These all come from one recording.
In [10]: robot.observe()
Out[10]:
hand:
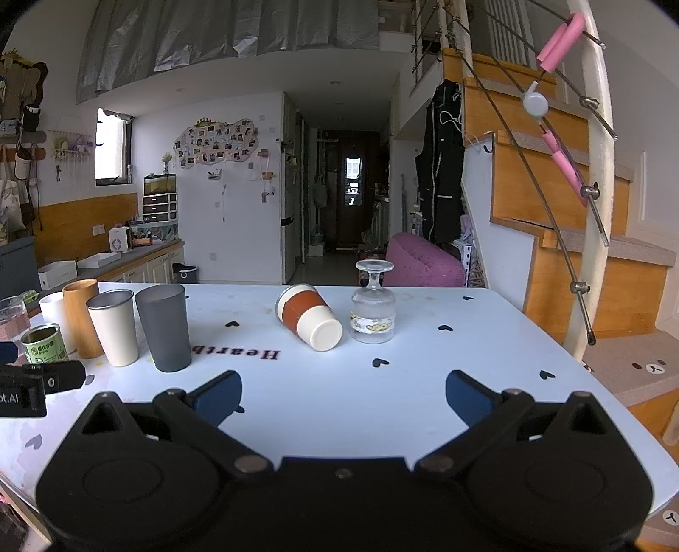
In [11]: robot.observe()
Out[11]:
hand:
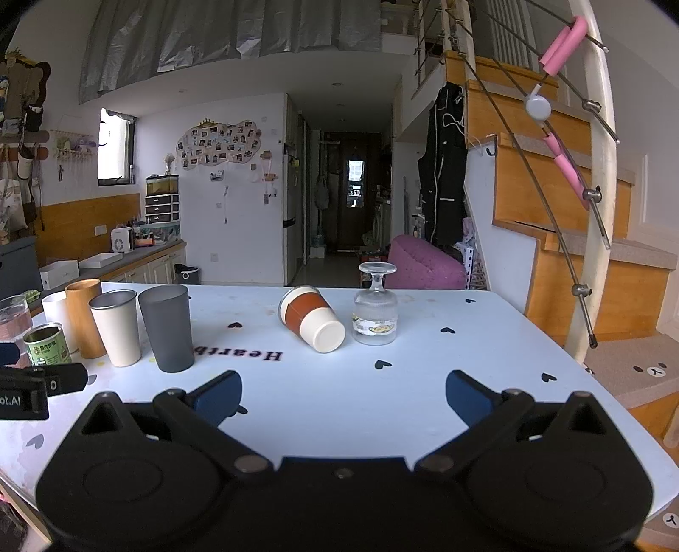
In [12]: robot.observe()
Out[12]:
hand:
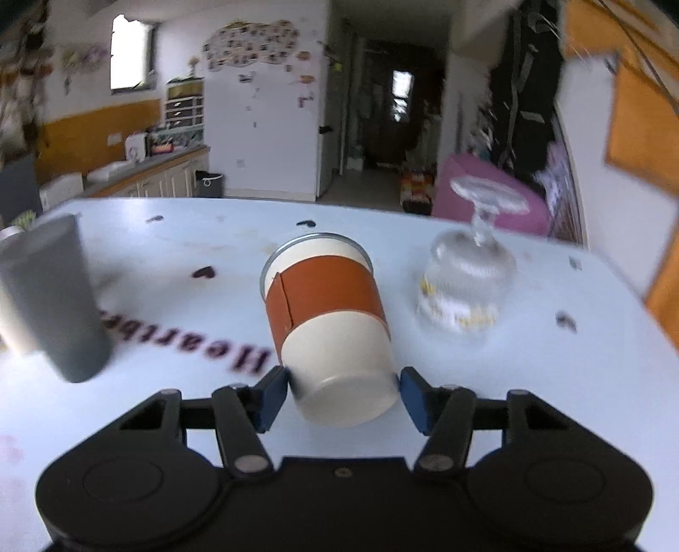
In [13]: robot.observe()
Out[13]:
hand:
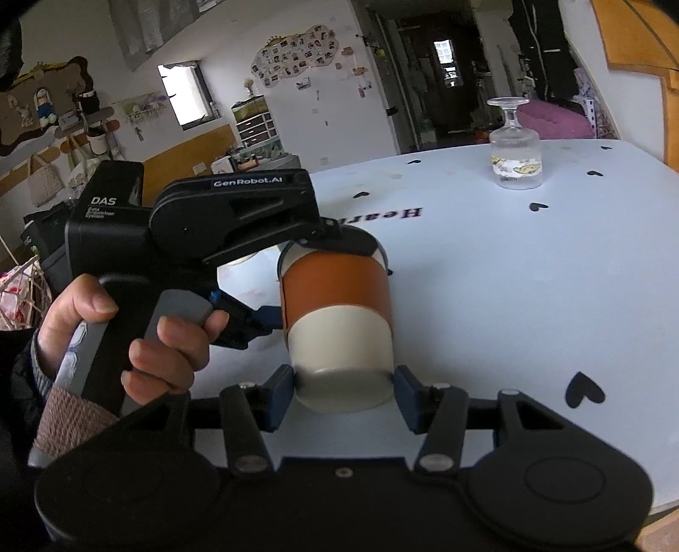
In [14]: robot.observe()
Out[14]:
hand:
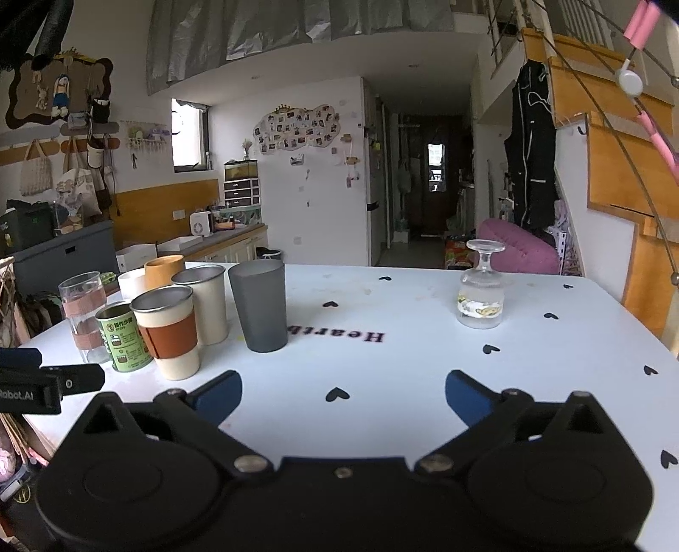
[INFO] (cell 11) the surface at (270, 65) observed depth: 1.79 m
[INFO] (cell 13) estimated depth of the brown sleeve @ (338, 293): 0.14 m
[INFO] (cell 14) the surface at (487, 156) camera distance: 2.34 m
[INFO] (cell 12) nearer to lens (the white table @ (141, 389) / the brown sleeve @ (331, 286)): the brown sleeve
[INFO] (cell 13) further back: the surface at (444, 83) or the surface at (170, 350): the surface at (444, 83)
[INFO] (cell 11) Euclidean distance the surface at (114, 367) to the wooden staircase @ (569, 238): 0.86 m
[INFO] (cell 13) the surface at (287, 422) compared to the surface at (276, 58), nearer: the surface at (287, 422)
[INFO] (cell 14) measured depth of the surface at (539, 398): 0.28 m
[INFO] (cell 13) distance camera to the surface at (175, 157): 2.32 m
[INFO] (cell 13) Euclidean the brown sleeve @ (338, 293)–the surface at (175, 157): 2.92 m
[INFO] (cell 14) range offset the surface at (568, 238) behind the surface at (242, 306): 0.40 m
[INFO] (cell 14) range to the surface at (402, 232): 4.23 m
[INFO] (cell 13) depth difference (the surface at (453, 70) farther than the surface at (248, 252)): 3.13 m
